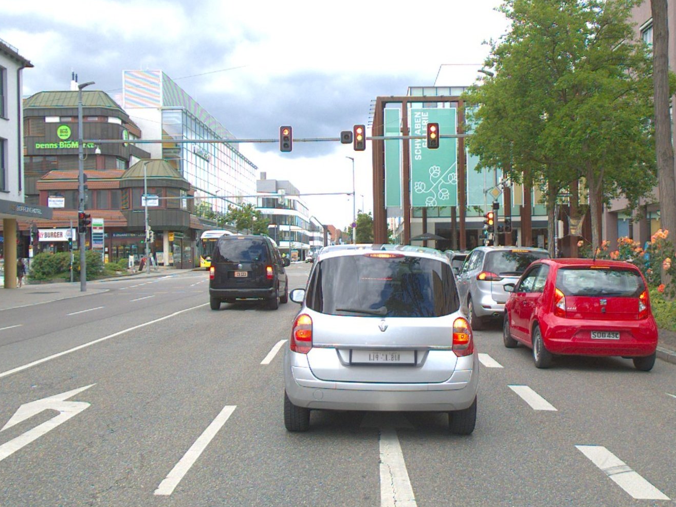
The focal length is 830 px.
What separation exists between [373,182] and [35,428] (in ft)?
237

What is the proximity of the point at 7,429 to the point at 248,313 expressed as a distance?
42.2 ft

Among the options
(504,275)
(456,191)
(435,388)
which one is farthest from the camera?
(456,191)

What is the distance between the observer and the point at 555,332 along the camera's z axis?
10.9 meters

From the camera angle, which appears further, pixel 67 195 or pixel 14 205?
pixel 67 195

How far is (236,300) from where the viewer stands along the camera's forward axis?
21.6 meters

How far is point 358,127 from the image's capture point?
113 feet

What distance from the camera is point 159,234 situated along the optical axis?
2923 inches

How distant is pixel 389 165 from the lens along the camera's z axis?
64793mm

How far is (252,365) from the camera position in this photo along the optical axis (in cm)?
1102

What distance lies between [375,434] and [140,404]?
282 centimetres

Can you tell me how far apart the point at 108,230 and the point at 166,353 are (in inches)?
2534

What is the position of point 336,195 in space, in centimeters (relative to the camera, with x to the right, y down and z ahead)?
(-5, -438, 6543)

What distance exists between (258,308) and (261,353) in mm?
9426

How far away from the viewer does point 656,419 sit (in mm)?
7715

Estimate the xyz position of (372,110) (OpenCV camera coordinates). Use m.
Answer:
(2.90, -11.45, 69.80)

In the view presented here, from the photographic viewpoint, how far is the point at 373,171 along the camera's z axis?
7843 centimetres

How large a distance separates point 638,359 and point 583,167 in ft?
48.2

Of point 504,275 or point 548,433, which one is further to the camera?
point 504,275

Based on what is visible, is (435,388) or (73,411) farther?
(73,411)

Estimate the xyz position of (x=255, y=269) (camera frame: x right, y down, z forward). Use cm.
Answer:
(-206, 38, 2087)

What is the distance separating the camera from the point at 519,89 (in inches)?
933

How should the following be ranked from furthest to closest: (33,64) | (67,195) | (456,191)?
1. (67,195)
2. (456,191)
3. (33,64)
